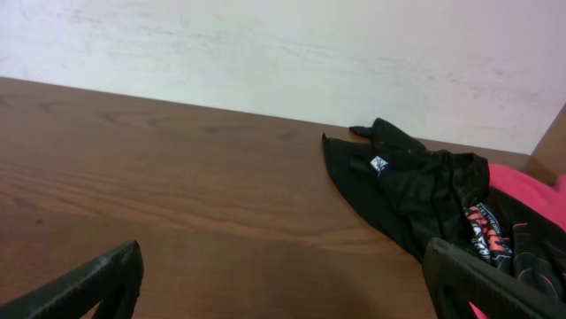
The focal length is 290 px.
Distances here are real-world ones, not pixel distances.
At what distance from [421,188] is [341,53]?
0.301 metres

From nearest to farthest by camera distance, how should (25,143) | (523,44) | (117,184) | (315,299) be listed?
(315,299) < (117,184) < (25,143) < (523,44)

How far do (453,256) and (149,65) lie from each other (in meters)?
0.627

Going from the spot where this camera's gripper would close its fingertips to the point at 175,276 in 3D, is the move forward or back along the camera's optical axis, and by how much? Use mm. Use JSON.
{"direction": "forward", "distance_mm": 174}

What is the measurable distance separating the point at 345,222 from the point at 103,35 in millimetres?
568

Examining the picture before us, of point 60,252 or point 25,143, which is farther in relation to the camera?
point 25,143

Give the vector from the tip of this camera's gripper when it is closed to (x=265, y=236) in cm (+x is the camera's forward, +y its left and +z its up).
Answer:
(23.3, 1.7, -5.4)

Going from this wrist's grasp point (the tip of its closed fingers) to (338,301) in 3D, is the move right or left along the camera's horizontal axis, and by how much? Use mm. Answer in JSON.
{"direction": "right", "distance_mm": 55}

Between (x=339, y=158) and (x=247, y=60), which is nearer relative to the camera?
(x=339, y=158)

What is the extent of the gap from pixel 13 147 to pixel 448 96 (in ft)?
2.446

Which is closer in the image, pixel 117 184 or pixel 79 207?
pixel 79 207

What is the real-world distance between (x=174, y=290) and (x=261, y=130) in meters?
0.348

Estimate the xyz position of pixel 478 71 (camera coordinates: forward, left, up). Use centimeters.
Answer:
(54.7, -38.2, 16.7)

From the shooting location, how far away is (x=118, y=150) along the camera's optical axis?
1.417ft

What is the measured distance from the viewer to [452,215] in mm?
322

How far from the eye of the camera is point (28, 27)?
0.556 m

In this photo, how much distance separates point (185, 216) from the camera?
33.6cm

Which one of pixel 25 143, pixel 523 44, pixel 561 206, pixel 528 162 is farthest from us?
pixel 528 162

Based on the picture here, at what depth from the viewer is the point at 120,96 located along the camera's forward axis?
0.602 m

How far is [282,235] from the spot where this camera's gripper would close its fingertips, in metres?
0.244

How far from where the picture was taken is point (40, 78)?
0.606 metres

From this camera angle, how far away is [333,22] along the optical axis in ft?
1.707

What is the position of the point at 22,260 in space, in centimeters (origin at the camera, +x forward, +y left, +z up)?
(26.1, 23.6, -9.4)

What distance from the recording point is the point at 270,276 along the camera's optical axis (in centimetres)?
28.3

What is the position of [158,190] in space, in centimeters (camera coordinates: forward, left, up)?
(36.8, 15.6, -4.2)

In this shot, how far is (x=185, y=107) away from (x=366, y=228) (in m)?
0.434

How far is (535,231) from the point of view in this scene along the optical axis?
0.956 ft
